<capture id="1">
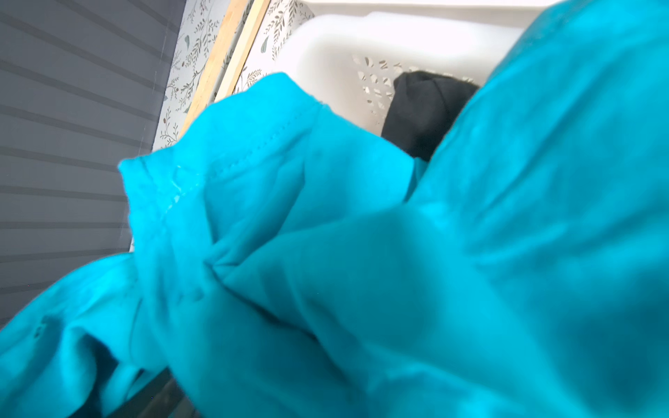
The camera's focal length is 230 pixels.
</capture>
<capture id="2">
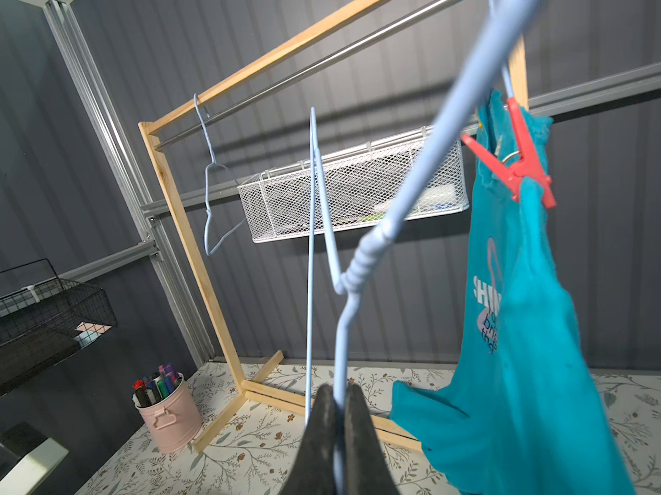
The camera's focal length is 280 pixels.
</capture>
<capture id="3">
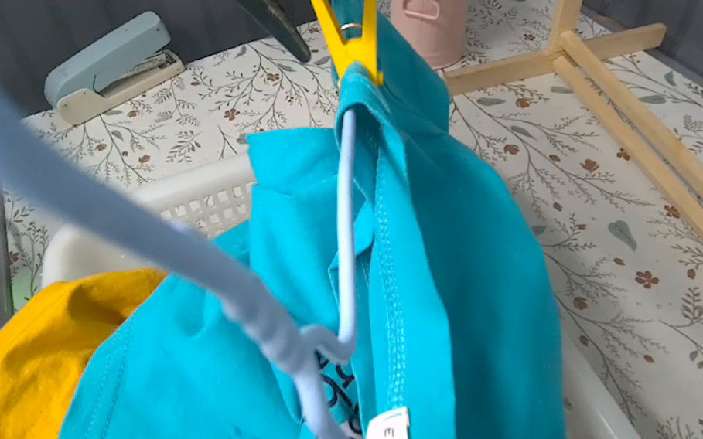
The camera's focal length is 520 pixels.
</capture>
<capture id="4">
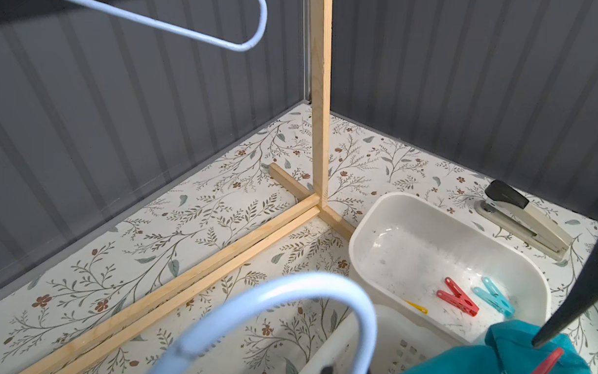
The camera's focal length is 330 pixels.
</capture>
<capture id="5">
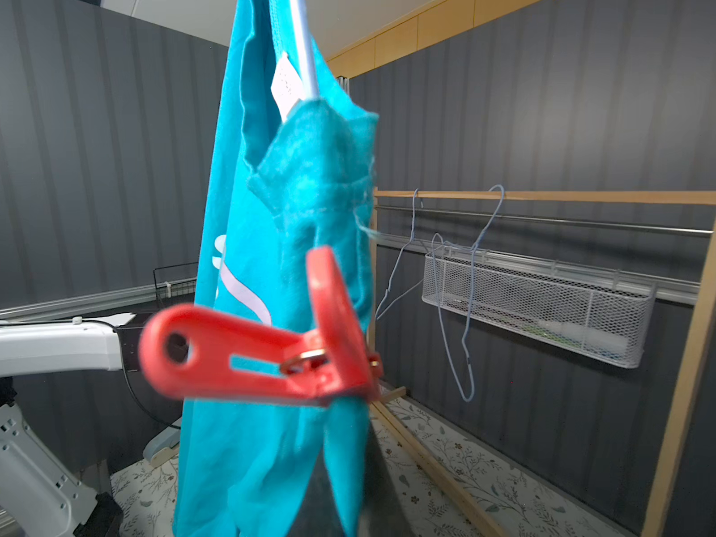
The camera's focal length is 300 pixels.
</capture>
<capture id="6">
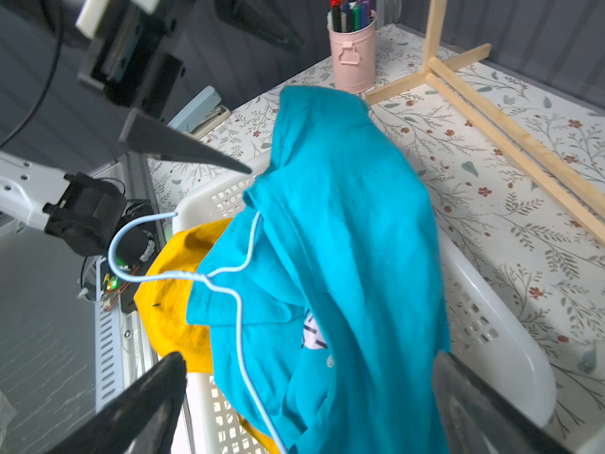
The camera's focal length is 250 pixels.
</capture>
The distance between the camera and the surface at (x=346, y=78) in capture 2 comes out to 50.1 centimetres.
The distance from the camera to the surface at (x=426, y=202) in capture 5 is 82.5 centimetres.
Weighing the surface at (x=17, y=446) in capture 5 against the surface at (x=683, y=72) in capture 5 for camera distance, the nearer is the surface at (x=17, y=446) in capture 5.
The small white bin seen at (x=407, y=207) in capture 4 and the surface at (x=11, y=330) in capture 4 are 51.9 centimetres apart.
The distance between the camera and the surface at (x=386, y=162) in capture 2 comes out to 43.9 centimetres.
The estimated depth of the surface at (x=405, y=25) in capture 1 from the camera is 12.6 centimetres.
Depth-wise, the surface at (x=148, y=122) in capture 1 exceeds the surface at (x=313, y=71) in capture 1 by 30.6 centimetres.
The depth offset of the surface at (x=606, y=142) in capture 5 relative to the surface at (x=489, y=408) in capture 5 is -25.8 centimetres.
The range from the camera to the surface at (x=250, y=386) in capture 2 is 66.0 centimetres.
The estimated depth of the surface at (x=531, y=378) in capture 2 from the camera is 10.8 centimetres.
